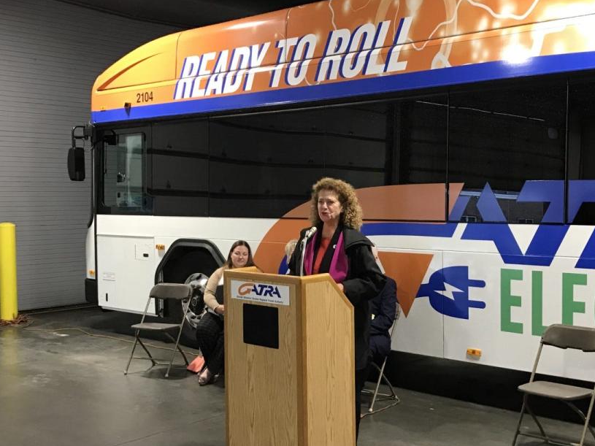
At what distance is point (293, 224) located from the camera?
6269mm

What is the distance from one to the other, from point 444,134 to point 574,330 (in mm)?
1701

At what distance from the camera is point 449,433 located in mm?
4780

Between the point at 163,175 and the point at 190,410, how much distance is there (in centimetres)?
294

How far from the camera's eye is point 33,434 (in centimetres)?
490

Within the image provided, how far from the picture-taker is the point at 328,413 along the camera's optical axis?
372cm

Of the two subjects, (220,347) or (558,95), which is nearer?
(558,95)

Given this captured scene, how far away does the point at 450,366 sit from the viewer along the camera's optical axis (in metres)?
6.67

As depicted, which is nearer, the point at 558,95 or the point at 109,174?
the point at 558,95

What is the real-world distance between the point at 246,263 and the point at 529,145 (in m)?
2.51

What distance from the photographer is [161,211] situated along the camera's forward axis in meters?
7.58

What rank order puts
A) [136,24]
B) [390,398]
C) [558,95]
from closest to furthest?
[558,95]
[390,398]
[136,24]

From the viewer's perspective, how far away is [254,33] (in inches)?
258

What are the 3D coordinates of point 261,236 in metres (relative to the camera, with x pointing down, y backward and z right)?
(0.13, -6.53, -0.32)

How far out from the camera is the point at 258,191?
658 centimetres

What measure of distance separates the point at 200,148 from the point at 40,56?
13.9 feet

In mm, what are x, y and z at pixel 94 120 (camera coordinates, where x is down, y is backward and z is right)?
(-1173, -8351, -2313)

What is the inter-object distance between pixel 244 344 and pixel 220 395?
213 cm

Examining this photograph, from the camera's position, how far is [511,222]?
16.3ft

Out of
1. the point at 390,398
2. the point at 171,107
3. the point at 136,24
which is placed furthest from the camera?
the point at 136,24

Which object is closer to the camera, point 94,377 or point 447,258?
point 447,258

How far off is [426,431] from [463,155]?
196cm

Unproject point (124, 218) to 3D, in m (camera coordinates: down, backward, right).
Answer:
(-0.05, -7.98, -1.89)
